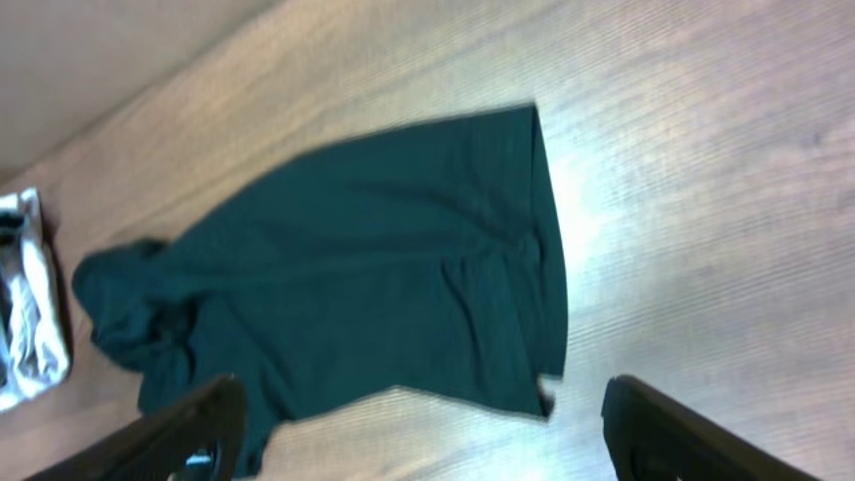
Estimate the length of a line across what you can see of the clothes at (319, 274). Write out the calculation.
True size ≈ 27.5 cm
Endpoints: (296, 156), (346, 404)
Size in the image = √((346 − 296)² + (404 − 156)²) = 253 px
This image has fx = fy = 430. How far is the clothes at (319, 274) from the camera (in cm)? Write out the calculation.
Distance = focal length × true size / size in the image = 430 × 27.5 / 253 = 46.7 cm
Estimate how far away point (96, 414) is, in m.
0.58
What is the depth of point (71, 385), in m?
0.60
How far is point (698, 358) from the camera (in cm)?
35.6
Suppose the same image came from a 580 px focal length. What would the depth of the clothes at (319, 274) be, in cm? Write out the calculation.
Distance = focal length × true size / size in the image = 580 × 27.5 / 253 = 63.0 cm
